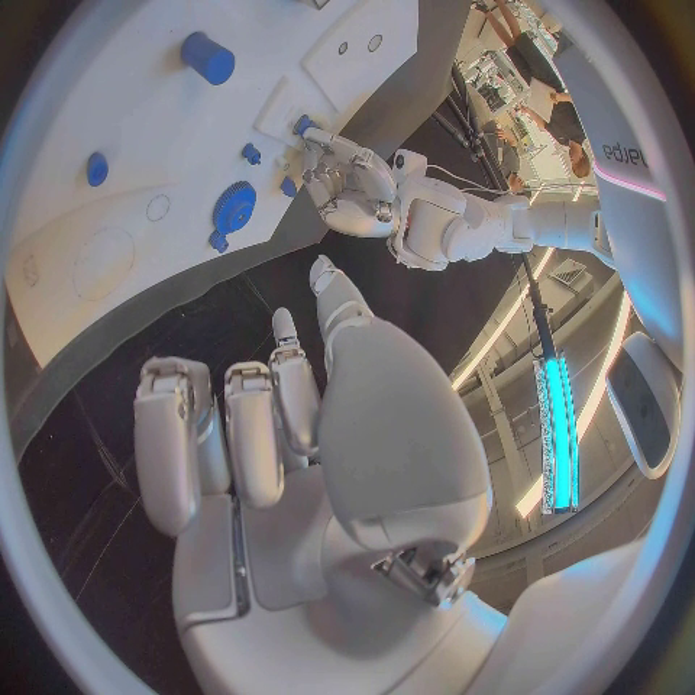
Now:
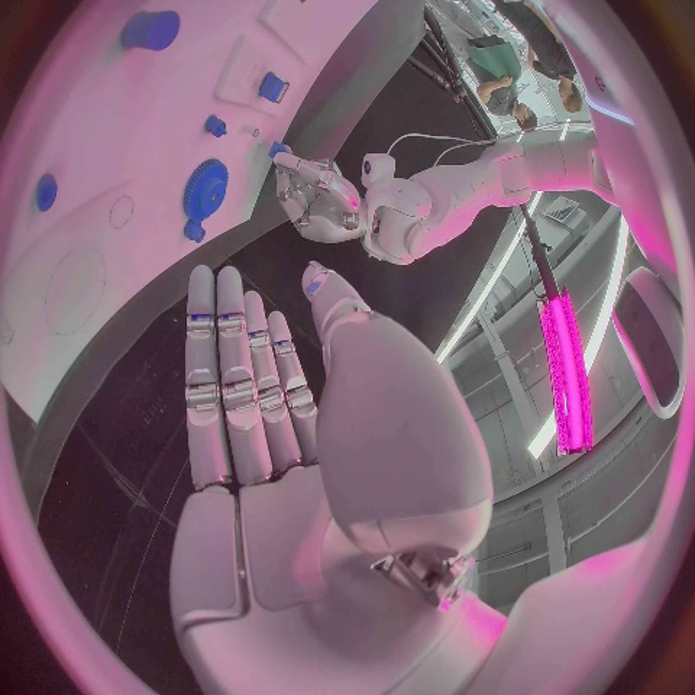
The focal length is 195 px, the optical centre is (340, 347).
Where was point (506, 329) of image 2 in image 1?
[504, 385]
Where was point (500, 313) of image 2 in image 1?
[500, 369]
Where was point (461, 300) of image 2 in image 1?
[461, 351]
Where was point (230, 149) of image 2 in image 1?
[261, 177]
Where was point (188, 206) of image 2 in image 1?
[217, 219]
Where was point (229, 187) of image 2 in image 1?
[255, 210]
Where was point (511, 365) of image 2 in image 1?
[507, 422]
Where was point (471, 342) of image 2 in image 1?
[469, 394]
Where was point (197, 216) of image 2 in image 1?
[223, 229]
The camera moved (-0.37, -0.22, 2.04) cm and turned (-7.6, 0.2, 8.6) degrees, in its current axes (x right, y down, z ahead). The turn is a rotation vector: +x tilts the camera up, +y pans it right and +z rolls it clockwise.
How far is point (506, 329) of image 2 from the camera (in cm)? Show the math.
In image 1: (504, 385)
Lens distortion: too large to triangulate
Depth ≈ 230.4 cm
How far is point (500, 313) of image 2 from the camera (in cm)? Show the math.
In image 1: (500, 369)
Lens distortion: too large to triangulate
Depth ≈ 241.5 cm
